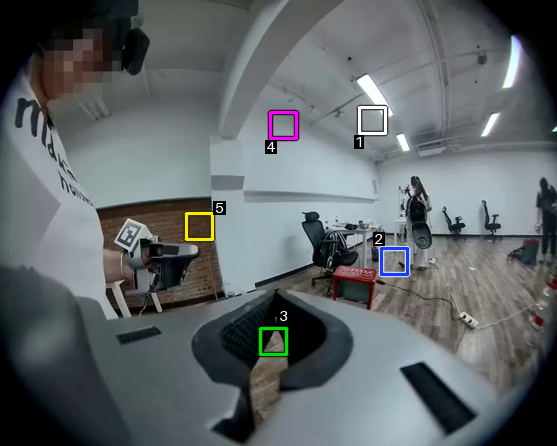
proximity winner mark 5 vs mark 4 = mark 5
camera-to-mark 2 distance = 2.10 m
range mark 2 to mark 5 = 3.51 m
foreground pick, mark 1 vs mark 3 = mark 3
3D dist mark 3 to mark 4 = 3.15 m
